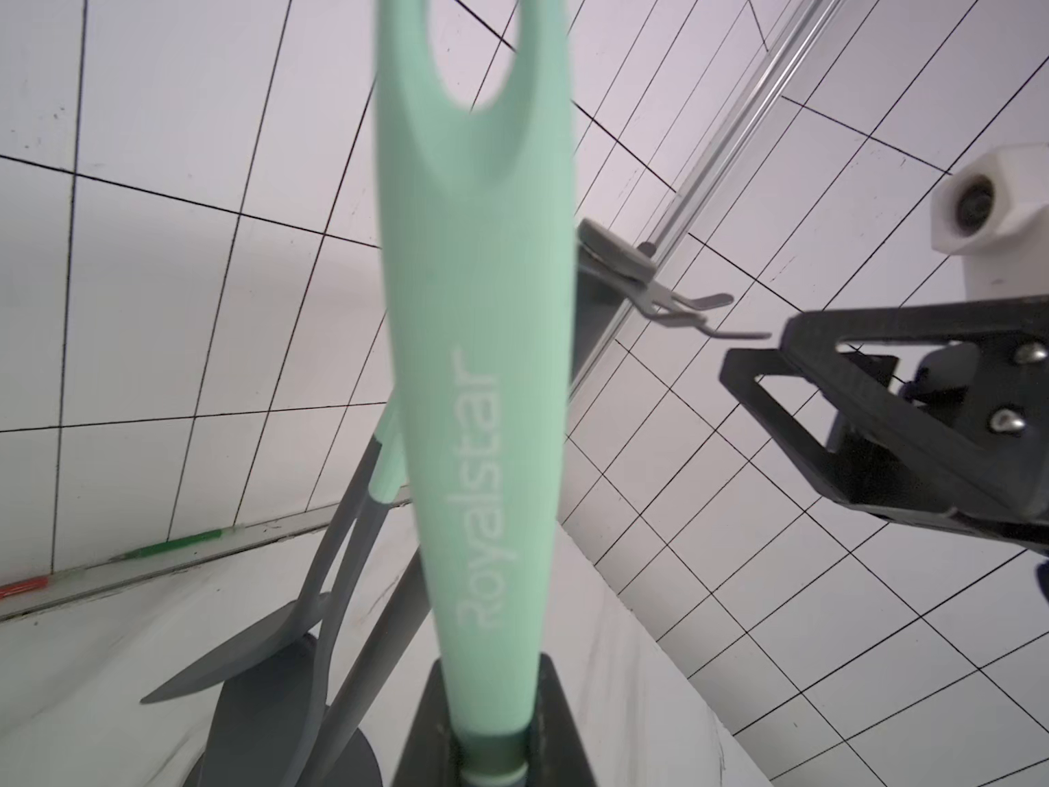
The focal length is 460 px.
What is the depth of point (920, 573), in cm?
47.6
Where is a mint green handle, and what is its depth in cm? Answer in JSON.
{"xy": [477, 232], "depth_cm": 3.9}
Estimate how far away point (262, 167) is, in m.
0.286
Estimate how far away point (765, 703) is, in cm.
57.9
